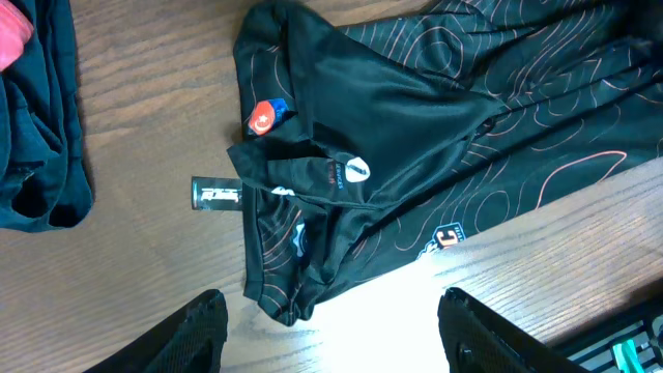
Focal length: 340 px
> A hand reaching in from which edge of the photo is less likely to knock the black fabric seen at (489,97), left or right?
left
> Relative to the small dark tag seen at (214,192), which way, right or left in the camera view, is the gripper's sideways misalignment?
right
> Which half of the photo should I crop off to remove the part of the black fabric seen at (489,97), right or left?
right
